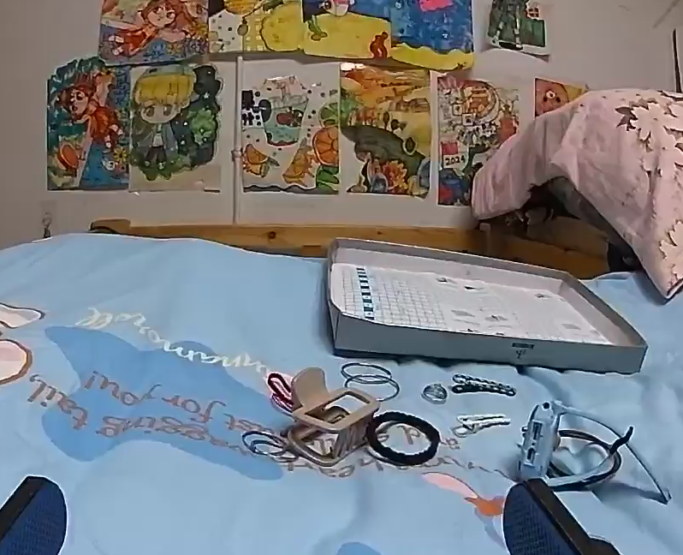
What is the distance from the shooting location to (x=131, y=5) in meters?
1.265

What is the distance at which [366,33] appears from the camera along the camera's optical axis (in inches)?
53.95

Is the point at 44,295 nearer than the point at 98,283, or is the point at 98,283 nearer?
the point at 44,295

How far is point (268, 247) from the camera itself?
1376 millimetres

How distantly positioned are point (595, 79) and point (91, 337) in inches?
65.38

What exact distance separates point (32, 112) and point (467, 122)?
1.241m

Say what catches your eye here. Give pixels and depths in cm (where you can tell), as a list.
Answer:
- gridded paper sheet [457, 302]: 62.5 cm
- dark beaded hair clip [480, 384]: 45.0 cm
- black hair tie [403, 435]
- shallow grey tray [594, 355]: 49.5 cm
- small ring [436, 394]

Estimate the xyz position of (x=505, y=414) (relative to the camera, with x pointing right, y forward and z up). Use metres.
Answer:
(0.133, 0.401, -0.106)

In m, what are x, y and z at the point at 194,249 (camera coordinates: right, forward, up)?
(-0.165, 0.584, 0.033)

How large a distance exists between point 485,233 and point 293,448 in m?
1.234

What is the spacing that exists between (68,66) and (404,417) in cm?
140.2

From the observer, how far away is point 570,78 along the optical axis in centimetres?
147.1

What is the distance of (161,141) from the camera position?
1.345 meters

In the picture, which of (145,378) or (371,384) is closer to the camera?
(145,378)

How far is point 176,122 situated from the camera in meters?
1.343

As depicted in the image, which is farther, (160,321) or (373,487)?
(160,321)

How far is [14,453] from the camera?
0.220 meters

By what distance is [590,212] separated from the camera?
913 millimetres
